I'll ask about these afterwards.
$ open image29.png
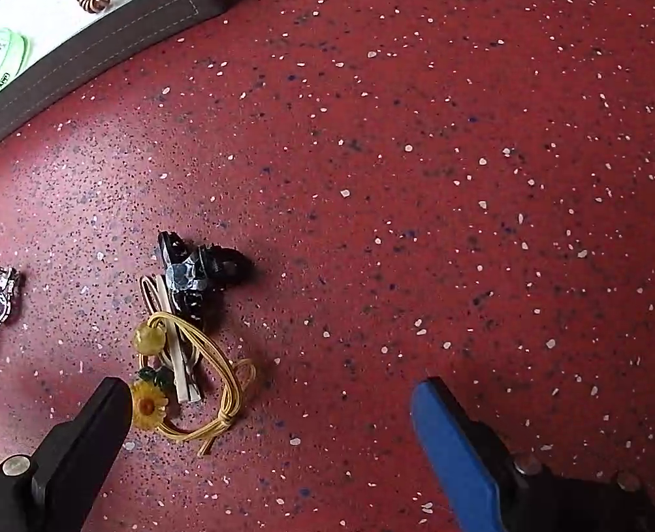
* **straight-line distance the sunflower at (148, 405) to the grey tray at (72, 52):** 17.6 cm
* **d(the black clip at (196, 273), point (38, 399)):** 11.6 cm
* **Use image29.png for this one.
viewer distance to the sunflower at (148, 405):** 13.6 cm
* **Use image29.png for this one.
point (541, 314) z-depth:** 13.5 cm
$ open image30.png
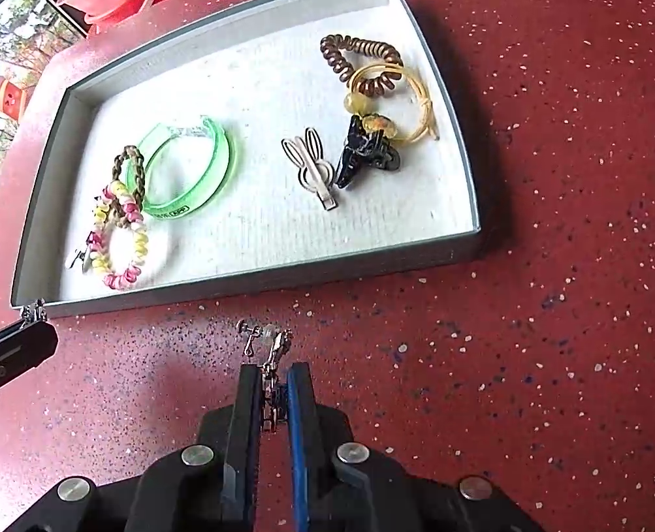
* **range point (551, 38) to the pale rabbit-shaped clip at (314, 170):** 19.7 cm
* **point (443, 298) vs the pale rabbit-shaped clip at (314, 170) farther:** the pale rabbit-shaped clip at (314, 170)
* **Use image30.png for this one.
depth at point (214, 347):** 20.5 cm
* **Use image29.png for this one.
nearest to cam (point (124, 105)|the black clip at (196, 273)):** the black clip at (196, 273)
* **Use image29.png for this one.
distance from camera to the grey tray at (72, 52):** 15.3 cm
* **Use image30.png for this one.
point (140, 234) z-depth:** 21.2 cm
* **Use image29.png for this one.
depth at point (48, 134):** 17.8 cm
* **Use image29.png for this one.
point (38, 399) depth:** 15.3 cm
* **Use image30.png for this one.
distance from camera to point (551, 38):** 21.4 cm
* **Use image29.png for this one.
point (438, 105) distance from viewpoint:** 15.2 cm
